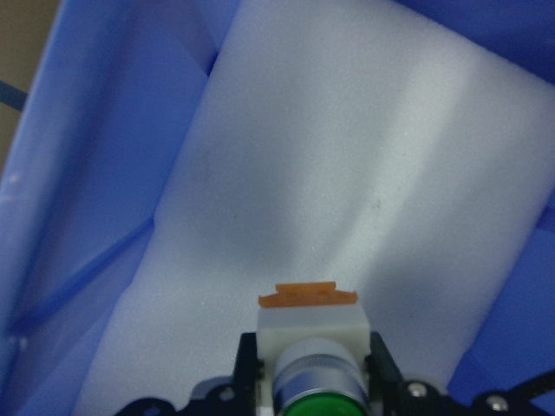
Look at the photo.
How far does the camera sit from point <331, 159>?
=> Around 21.6 centimetres.
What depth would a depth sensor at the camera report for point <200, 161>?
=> Looks like 21.1 centimetres.
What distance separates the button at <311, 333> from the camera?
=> It's 13.3 centimetres away.
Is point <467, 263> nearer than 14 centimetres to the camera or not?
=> nope
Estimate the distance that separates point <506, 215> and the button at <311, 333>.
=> Estimated: 15.6 centimetres.
